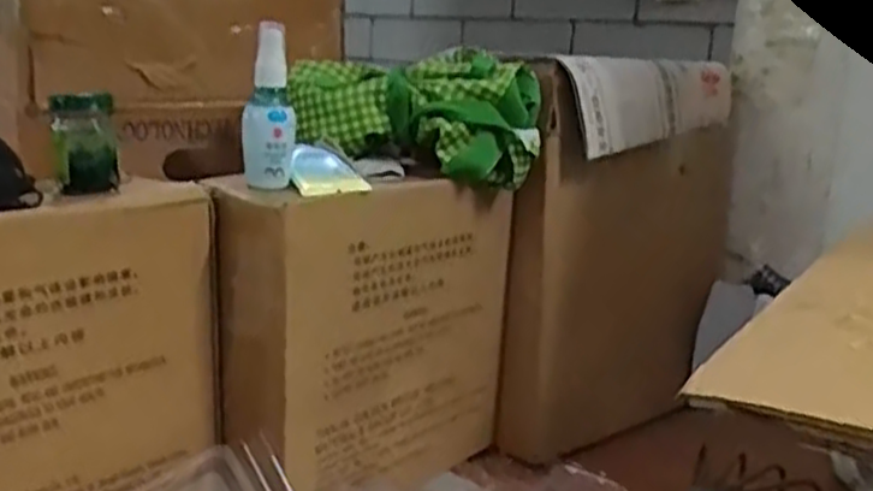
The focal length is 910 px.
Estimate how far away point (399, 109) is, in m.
0.750
